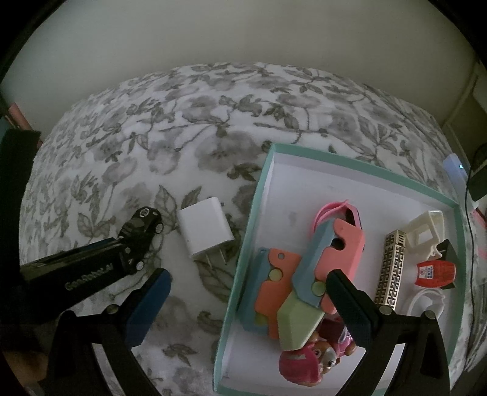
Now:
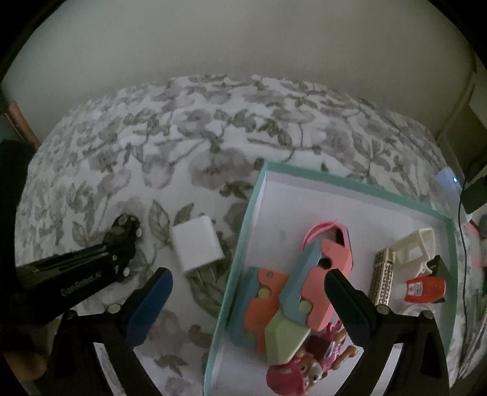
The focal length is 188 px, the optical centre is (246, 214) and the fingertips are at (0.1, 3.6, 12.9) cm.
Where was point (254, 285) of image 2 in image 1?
[265, 268]
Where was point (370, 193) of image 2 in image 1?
[379, 175]
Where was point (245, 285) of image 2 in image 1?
[255, 267]
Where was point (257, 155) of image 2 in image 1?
[264, 138]
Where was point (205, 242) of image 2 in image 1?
[214, 224]
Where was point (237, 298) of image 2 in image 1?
[248, 281]
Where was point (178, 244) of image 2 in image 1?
[186, 228]
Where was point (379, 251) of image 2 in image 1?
[389, 234]
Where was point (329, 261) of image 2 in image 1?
[342, 241]
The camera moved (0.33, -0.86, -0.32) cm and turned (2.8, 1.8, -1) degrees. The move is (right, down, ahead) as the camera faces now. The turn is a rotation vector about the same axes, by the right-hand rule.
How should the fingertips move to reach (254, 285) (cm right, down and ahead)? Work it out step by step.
Same point in image 1: (265, 268)
Lens distortion: small
With the camera's turn undone = (265, 268) rotated by (-2.8, -1.8, 1) degrees = (258, 278)
Shift in y = 278 - 285 = -7 px, too small to triangulate
Depth: about 14.1 cm
Right of the camera: about 0.6 cm
Down from the camera: about 5.6 cm
Offset = (right, down, depth) - fingertips = (0.6, 5.6, 14.1) - (0.1, 3.6, 12.9) = (0.5, 2.0, 1.2) cm
Between the fingers? no
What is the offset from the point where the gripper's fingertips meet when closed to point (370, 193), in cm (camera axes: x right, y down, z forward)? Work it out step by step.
Same point in image 1: (379, 175)
Lens distortion: too large to triangulate
Depth: about 17.8 cm
Right of the camera: about 14.0 cm
Down from the camera: about -2.3 cm
Offset = (right, down, depth) - fingertips = (14.0, -2.3, 17.8) - (0.1, 3.6, 12.9) = (13.9, -5.9, 4.9) cm
Between the fingers? no
